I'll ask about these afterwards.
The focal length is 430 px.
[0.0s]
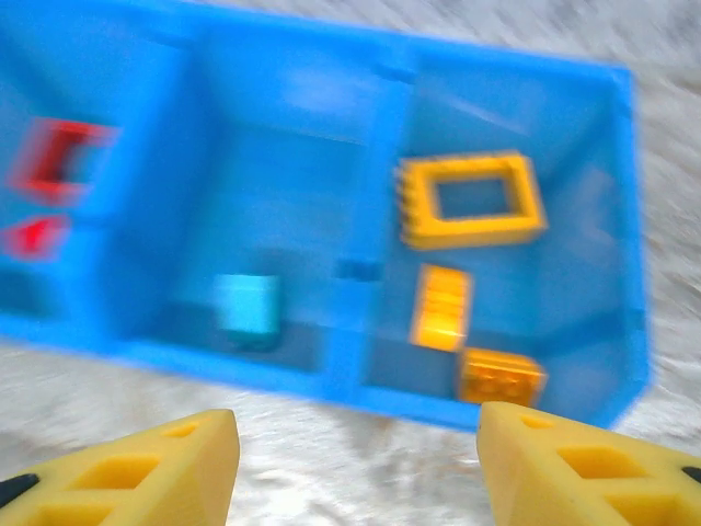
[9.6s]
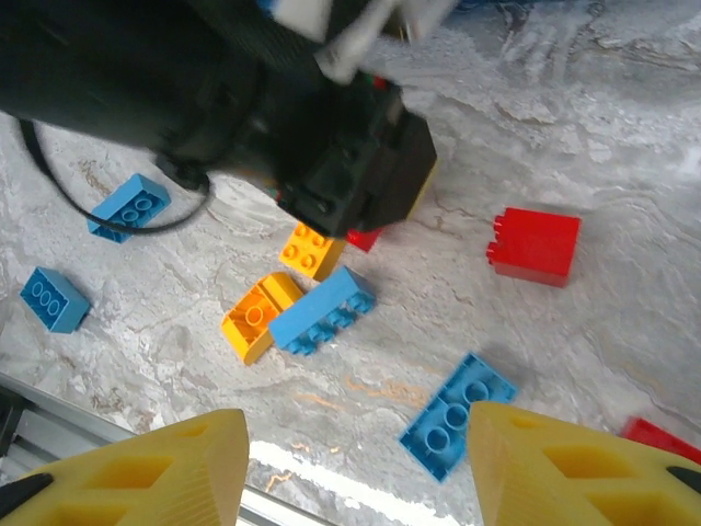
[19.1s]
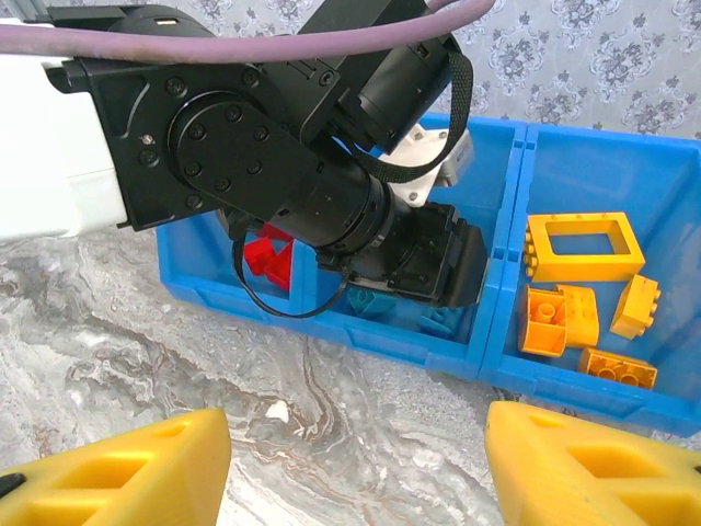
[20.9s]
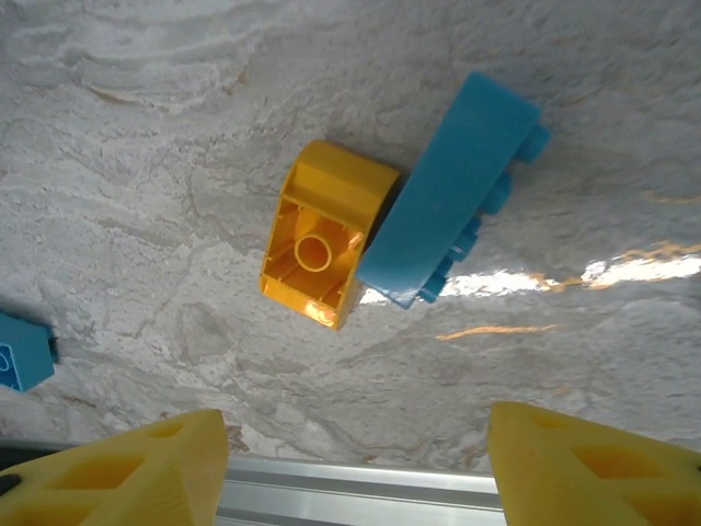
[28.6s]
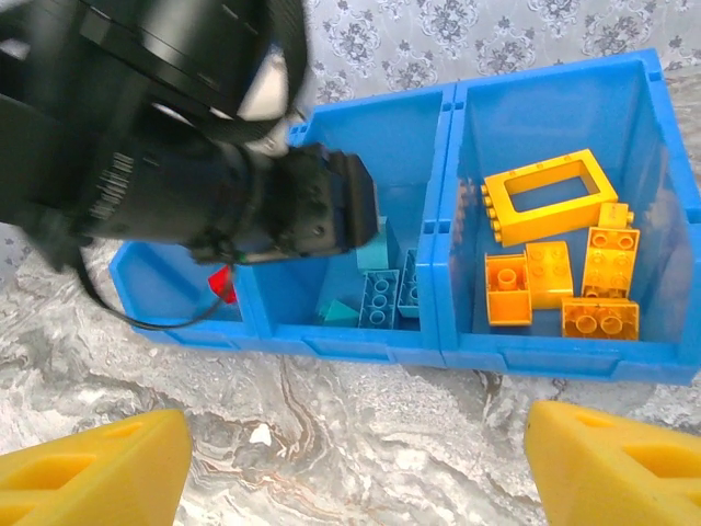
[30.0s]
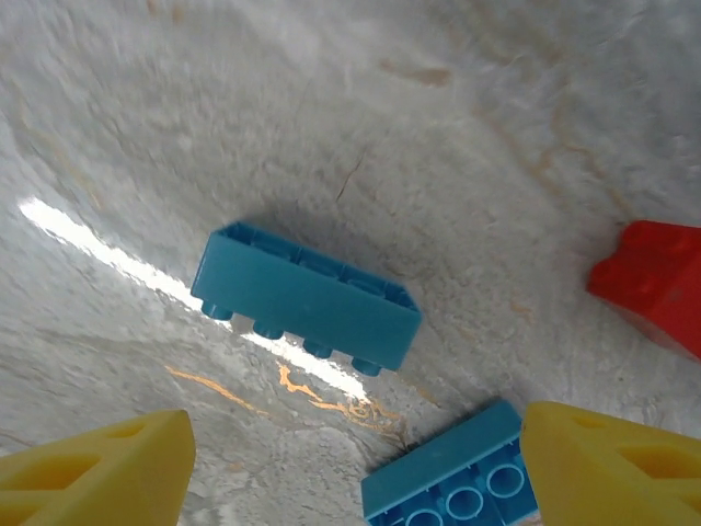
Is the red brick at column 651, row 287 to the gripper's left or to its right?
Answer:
right
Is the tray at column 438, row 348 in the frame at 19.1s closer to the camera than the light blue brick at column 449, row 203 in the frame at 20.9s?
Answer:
no
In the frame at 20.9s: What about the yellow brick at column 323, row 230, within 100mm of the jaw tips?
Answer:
yes
